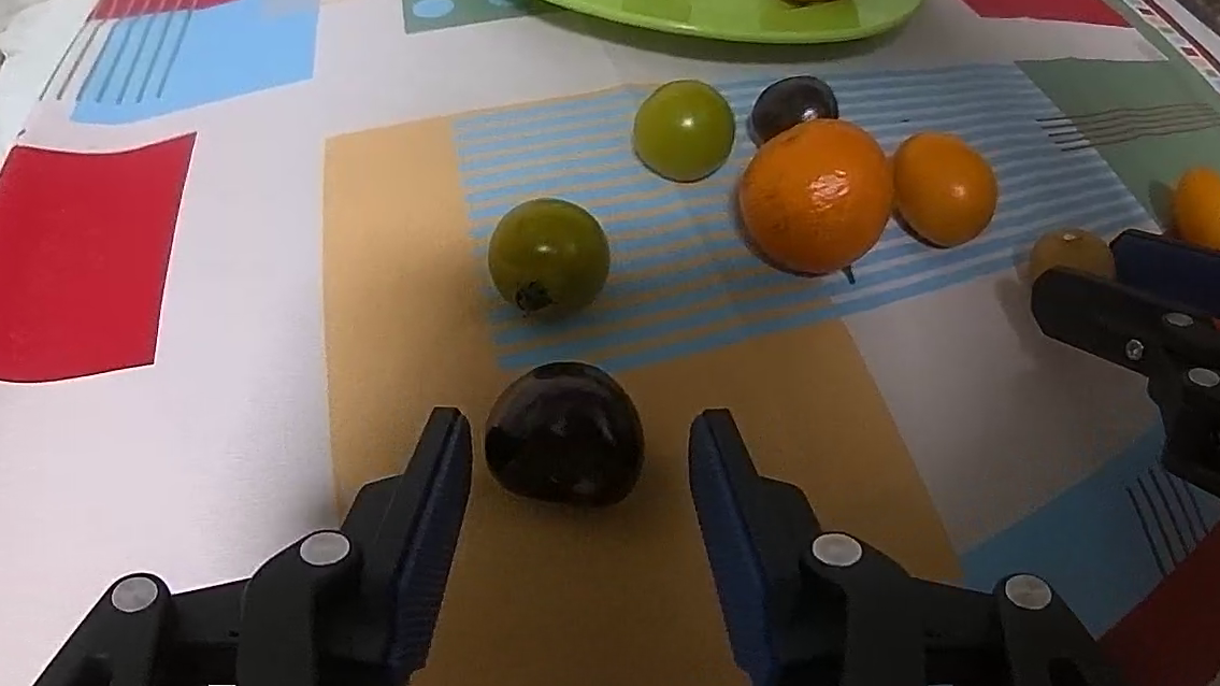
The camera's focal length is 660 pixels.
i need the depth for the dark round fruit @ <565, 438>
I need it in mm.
114 mm
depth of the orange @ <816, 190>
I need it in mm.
145 mm
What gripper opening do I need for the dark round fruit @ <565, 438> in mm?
29 mm
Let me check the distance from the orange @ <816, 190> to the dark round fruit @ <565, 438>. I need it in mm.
80 mm
